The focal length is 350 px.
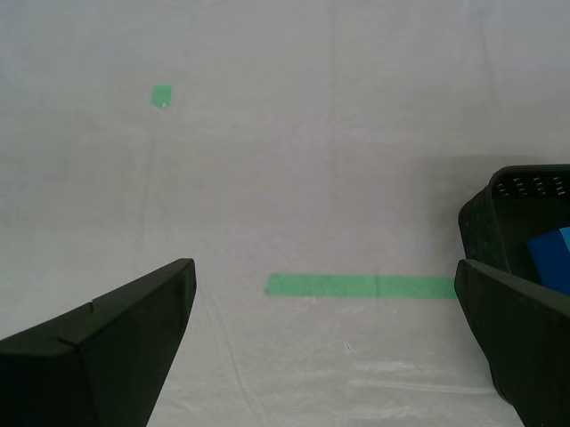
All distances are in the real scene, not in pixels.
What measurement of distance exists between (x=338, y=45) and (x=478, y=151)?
0.185 metres

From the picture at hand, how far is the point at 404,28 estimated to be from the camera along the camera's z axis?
391mm

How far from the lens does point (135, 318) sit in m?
0.073

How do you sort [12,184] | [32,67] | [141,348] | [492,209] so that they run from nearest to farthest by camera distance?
[141,348], [492,209], [12,184], [32,67]

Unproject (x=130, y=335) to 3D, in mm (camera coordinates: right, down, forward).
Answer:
(-33, 24, 71)

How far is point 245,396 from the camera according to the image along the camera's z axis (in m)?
0.266

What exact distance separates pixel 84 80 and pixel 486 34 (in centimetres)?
44.2

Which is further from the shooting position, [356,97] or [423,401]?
[356,97]

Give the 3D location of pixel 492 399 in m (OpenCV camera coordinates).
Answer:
(0.160, 0.146, 0.276)

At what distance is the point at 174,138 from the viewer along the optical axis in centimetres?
33.4

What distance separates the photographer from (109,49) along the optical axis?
14.36 inches

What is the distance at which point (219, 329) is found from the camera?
28.0 cm

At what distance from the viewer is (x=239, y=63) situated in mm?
365

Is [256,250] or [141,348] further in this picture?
[256,250]

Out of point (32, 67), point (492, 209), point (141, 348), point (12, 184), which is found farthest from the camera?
point (32, 67)

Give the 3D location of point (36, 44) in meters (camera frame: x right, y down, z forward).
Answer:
(-0.270, -0.182, 0.363)

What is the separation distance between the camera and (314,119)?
347 mm

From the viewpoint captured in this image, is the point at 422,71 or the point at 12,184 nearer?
the point at 12,184

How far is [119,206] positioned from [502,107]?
1.294 ft

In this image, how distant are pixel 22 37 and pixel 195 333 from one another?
14.23 inches

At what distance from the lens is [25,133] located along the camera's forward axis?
330 mm

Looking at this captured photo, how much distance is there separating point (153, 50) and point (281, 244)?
0.825 feet

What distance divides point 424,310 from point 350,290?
65mm
